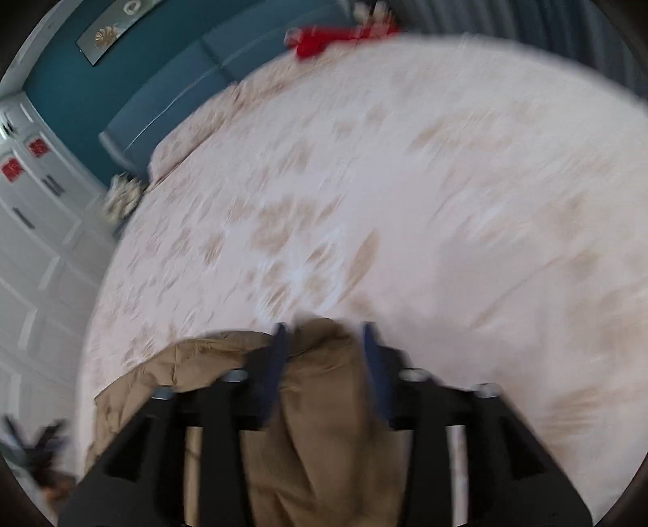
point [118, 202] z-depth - 51.5 inches.
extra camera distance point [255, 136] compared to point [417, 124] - 12.2 inches.
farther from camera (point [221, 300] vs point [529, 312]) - Point [221, 300].
